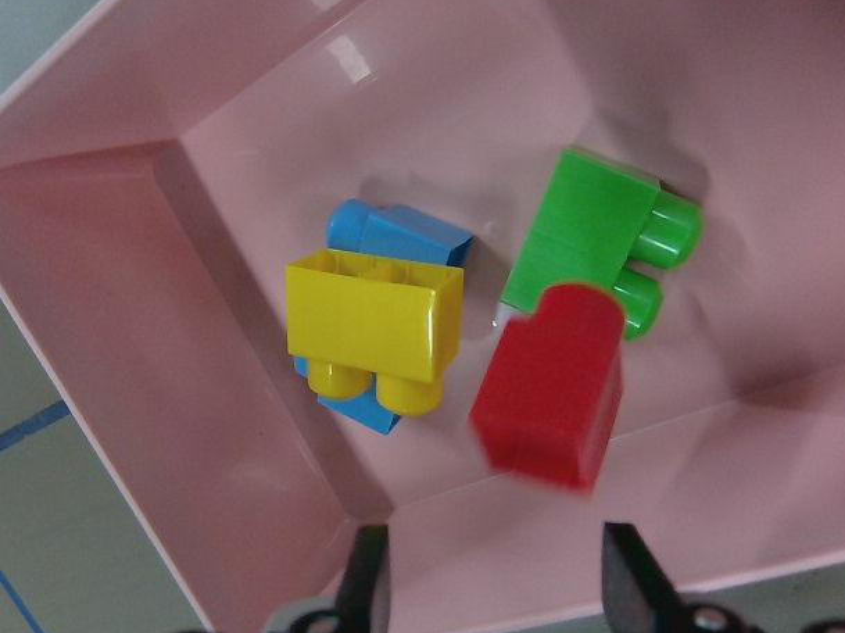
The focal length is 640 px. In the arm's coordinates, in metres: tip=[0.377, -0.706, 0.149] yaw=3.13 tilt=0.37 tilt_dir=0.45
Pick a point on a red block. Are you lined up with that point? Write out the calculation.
Red block: at (544, 410)
Spot straight below the gripper: (535, 473)
Error right in the picture ≈ 0.003 m
Error up in the picture ≈ 0.023 m
Picture right, in the arm's axes = (cos(yaw), sin(yaw)) = (cos(3.13), sin(3.13)) = (-1.000, 0.012)
Picture up, in the arm's axes = (-sin(yaw), cos(yaw)) = (-0.012, -1.000)
Move = error right × picture right + error up × picture up = 0.003 × (-1.000, 0.012) + 0.023 × (-0.012, -1.000) = (-0.003, -0.023) m
Goal = tip + move = (0.377, -0.706) + (-0.003, -0.023) = (0.374, -0.729) m
Length of the move = √((-0.003)² + (-0.023)²) = 0.023 m
Lined up (within 0.02 m)? 0.023 ≥ 0.02, so no
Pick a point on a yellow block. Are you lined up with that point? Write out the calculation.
Yellow block: at (365, 313)
Spot straight below the gripper: (535, 473)
Error right in the picture ≈ -0.070 m
Error up in the picture ≈ 0.042 m
Picture right, in the arm's axes = (cos(yaw), sin(yaw)) = (cos(3.13), sin(3.13)) = (-1.000, 0.012)
Picture up, in the arm's axes = (-sin(yaw), cos(yaw)) = (-0.012, -1.000)
Move = error right × picture right + error up × picture up = -0.070 × (-1.000, 0.012) + 0.042 × (-0.012, -1.000) = (0.069, -0.043) m
Goal = tip + move = (0.377, -0.706) + (0.069, -0.043) = (0.446, -0.749) m
Length of the move = √(0.069² + (-0.043)²) = 0.081 m
Lined up (within 0.02 m)? 0.081 ≥ 0.02, so no
